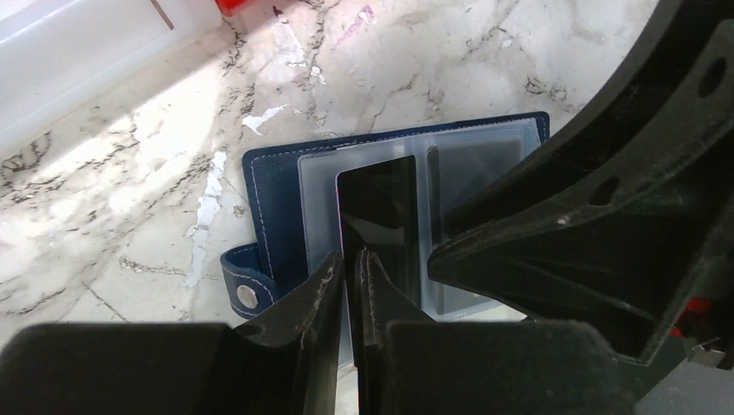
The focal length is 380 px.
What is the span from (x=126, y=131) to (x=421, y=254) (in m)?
0.135

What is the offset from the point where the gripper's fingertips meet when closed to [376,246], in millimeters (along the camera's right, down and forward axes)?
(10, -4, 11)

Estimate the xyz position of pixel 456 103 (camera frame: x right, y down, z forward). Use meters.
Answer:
(0.043, -0.055, 0.188)

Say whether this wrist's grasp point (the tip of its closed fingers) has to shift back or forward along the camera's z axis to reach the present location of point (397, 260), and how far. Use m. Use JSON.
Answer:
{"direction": "forward", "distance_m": 0.021}

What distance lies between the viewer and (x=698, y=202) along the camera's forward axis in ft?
0.294

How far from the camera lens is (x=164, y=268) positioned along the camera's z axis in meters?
0.157

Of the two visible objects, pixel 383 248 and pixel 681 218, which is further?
pixel 383 248

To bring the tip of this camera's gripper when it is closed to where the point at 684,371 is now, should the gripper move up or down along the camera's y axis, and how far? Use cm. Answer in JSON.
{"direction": "down", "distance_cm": 10.7}

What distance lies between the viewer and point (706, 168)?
0.288ft

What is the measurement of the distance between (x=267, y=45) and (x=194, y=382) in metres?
0.152

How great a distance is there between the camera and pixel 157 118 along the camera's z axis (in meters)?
0.146

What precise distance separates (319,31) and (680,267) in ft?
0.501

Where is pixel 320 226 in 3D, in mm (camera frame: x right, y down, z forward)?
(-22, 7, 168)

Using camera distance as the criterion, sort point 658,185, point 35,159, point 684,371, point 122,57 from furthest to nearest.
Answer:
point 684,371 → point 35,159 → point 122,57 → point 658,185

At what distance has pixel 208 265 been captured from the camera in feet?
0.534

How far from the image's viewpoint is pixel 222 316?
0.169 meters

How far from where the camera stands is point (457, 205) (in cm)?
19.0

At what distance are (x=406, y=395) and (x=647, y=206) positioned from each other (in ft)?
0.305

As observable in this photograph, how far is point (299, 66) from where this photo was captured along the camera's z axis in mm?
160

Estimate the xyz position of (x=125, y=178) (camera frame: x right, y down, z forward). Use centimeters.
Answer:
(-9.7, -1.3, 14.6)

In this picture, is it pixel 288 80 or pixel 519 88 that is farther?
pixel 519 88

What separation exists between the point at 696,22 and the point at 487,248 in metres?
0.087

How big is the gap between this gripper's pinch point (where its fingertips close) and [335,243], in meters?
0.021

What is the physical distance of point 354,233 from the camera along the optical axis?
0.500 ft

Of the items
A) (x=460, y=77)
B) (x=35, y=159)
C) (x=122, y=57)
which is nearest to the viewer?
(x=122, y=57)

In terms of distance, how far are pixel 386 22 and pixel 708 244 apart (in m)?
0.144

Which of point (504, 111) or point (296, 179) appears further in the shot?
point (504, 111)
